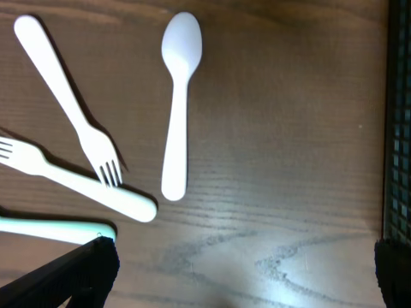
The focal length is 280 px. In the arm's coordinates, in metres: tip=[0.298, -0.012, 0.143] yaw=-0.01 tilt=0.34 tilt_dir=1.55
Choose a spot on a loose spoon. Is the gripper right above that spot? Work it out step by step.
Loose spoon: pixel (175, 111)
Where the gripper would land: (240, 172)
Offset right in the picture: about -0.058 m
Offset up in the picture: about 0.053 m
Picture right, in the arm's axes = (cos(yaw), sin(yaw)) = (cos(-0.01), sin(-0.01)) = (1.000, -0.010)
Picture up, in the arm's axes = (-sin(yaw), cos(yaw)) = (0.010, 1.000)
Move = offset right * picture right + offset up * picture up = -0.058 * (1.000, -0.010) + 0.053 * (0.010, 1.000) = (-0.057, 0.054) m
New position = tip + move = (0.298, -0.012) + (-0.057, 0.054) = (0.241, 0.042) m
Length of the move = sqrt((-0.057)^2 + 0.054^2) = 0.079 m
Lined up (within 0.02 m)? 0.079 >= 0.02, so no
